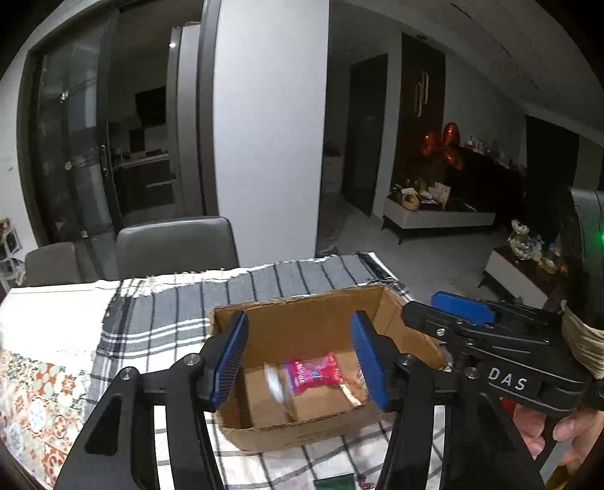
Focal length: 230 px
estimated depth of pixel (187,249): 576 mm
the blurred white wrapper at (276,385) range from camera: 308 mm
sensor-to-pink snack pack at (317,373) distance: 311 mm
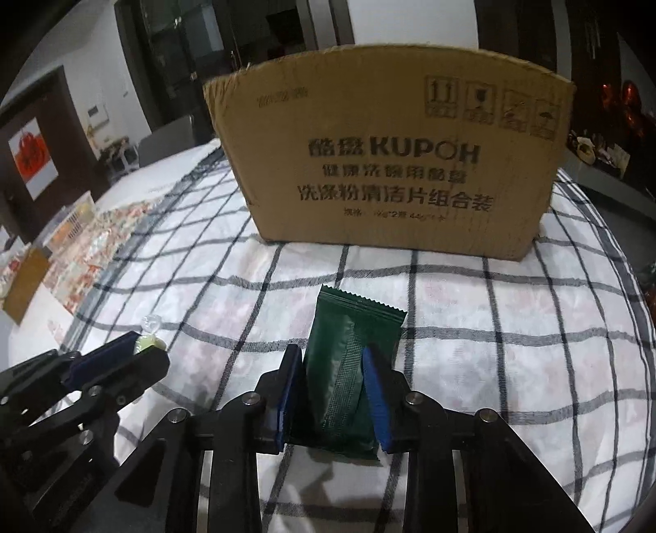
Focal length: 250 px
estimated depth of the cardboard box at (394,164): 137 mm
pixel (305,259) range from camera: 206 mm
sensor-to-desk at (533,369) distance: 115 mm
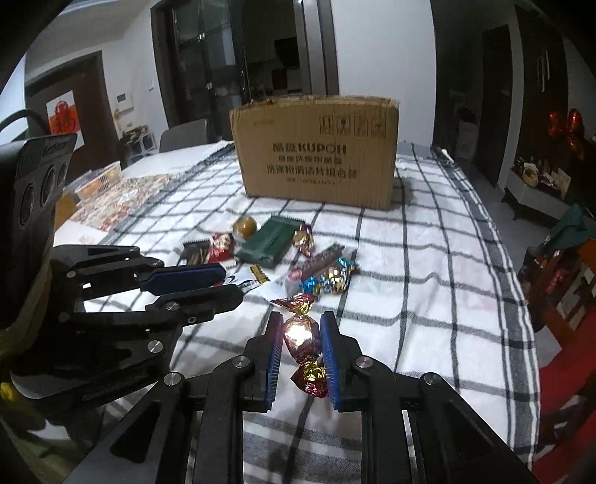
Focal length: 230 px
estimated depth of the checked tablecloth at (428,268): 222 mm
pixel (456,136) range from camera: 2402 mm
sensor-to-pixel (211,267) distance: 146 mm
